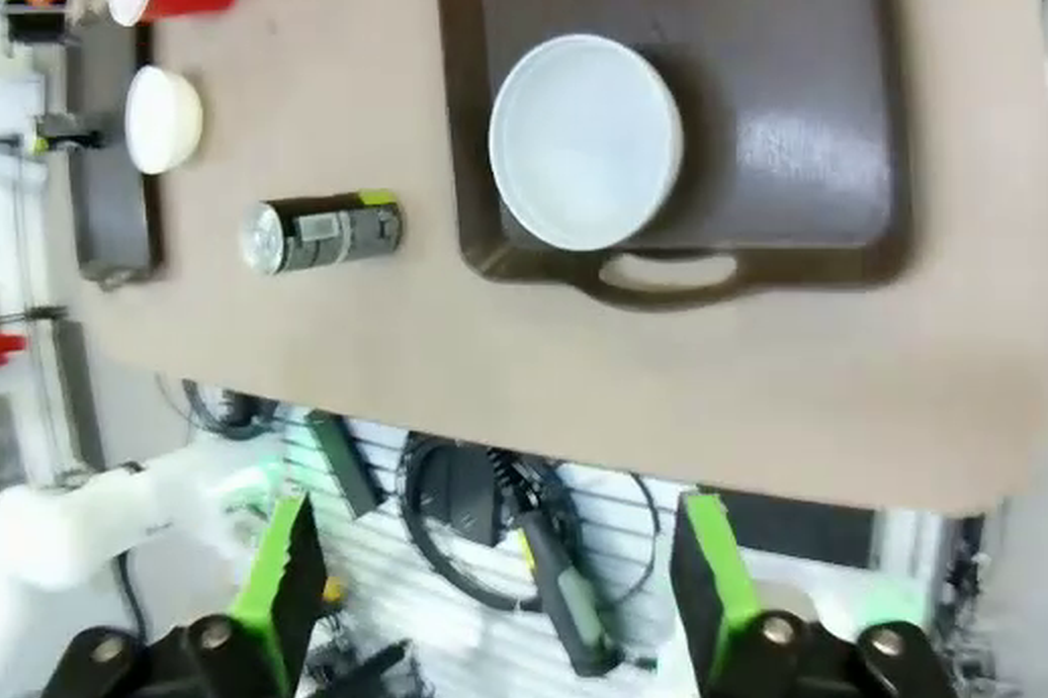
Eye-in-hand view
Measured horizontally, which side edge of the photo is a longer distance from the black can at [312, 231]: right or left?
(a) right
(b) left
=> (a)
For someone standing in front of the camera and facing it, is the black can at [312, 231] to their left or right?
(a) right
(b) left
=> (a)
